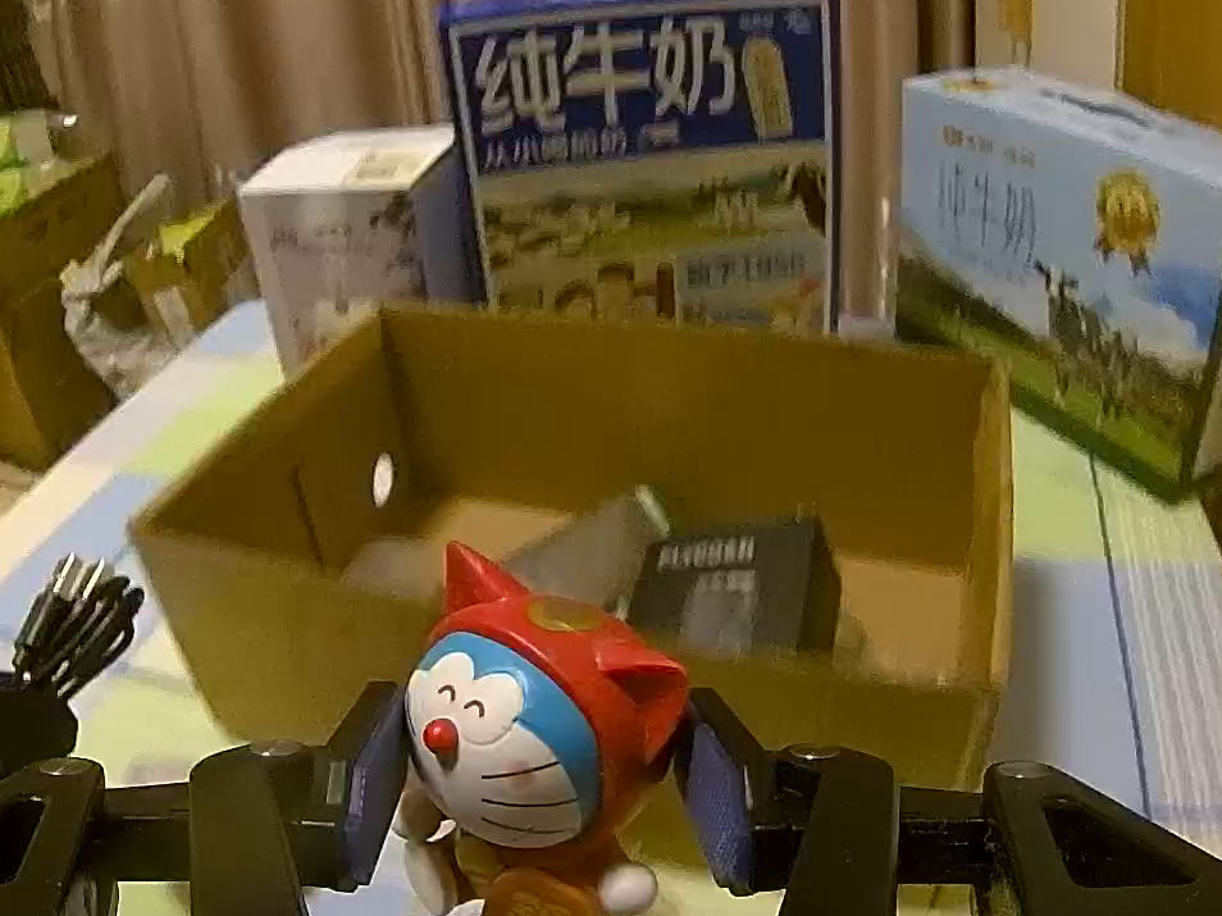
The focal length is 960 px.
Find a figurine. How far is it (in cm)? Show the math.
Position in the image: (546, 716)
Opposite edges: (412, 747), (652, 784)
Span in the image = √((652 - 412)² + (784 - 747)²) = 243 px
Actual span ≈ 3.2 cm
Depth = focal length × actual span / span in the image = 960 × 3.2 / 243 = 12.6 cm
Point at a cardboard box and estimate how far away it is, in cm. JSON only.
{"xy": [475, 428], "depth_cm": 54.0}
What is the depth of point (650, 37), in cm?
47.9
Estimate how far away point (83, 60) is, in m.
1.716
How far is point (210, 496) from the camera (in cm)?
40.9
